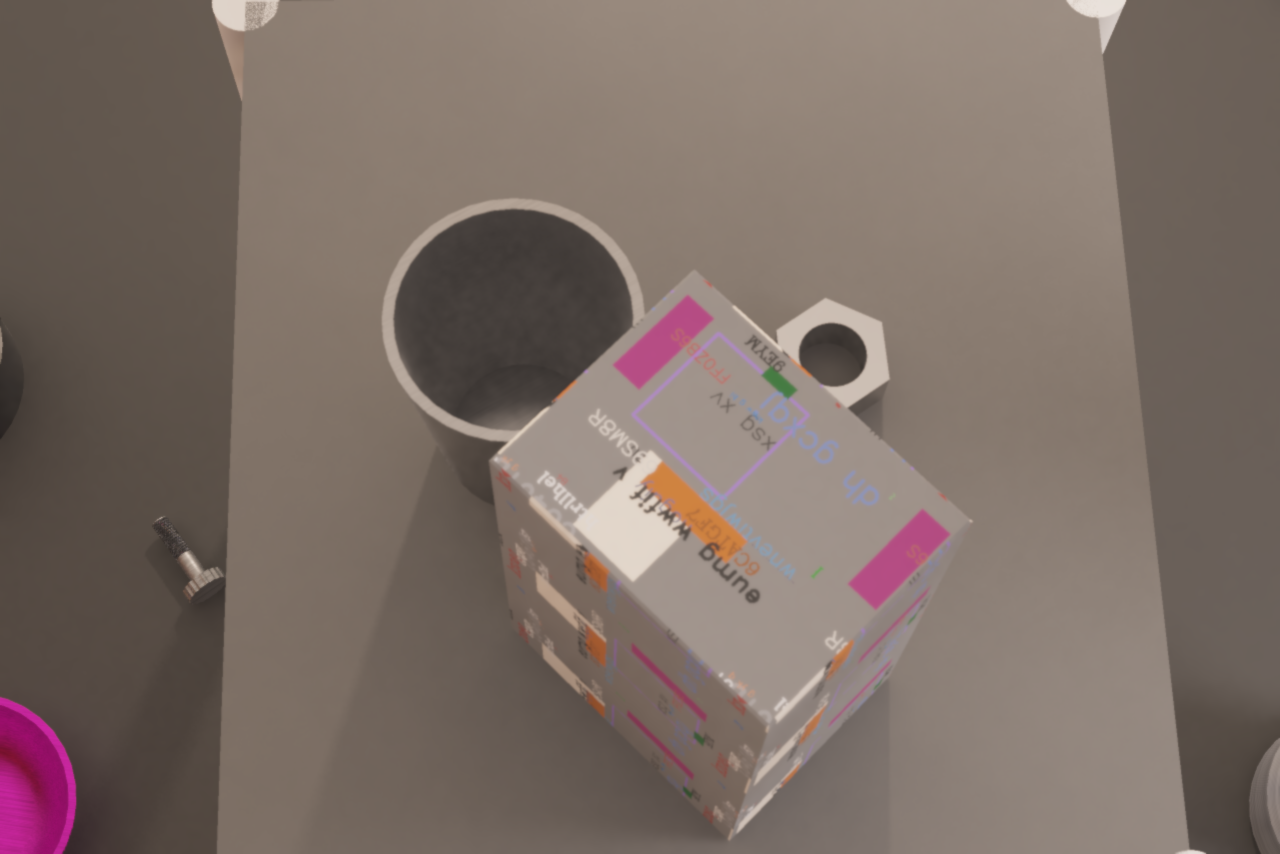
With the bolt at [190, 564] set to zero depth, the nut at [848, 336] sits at -28.7 centimeters.
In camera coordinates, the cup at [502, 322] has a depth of 66.5 centimeters.
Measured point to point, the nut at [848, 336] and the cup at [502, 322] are 10.7 centimeters apart.
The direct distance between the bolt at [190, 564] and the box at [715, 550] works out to 50.9 centimeters.
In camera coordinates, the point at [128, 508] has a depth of 99.7 centimeters.
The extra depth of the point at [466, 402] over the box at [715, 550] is 17.2 centimeters.
